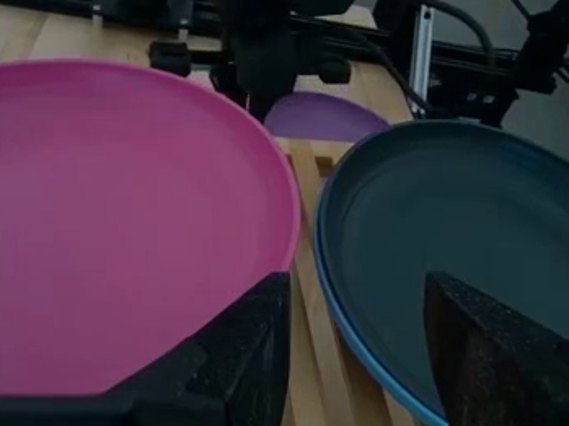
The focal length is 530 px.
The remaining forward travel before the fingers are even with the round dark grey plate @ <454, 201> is 17.2 cm.
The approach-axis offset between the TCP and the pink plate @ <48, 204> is 12.2 cm.
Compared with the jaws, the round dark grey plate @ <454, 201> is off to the right.
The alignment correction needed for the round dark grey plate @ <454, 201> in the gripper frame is 6.2 cm to the right and 3.7 cm down.
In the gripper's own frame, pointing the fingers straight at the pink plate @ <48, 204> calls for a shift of 13.0 cm to the left and 2.2 cm down.
